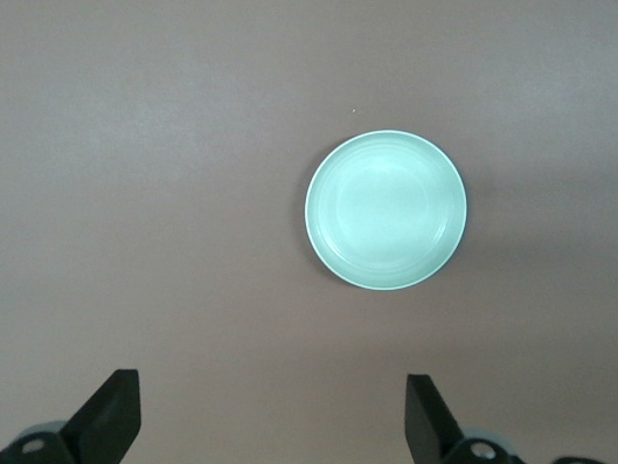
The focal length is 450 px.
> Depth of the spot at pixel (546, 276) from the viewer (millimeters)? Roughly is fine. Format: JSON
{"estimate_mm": 535}
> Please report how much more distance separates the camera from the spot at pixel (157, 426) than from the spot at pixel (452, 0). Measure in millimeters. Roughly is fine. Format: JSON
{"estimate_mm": 94}
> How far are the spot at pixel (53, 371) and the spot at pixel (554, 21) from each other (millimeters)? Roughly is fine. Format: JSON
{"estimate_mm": 729}
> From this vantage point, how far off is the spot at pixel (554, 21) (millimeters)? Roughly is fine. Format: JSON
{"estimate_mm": 492}
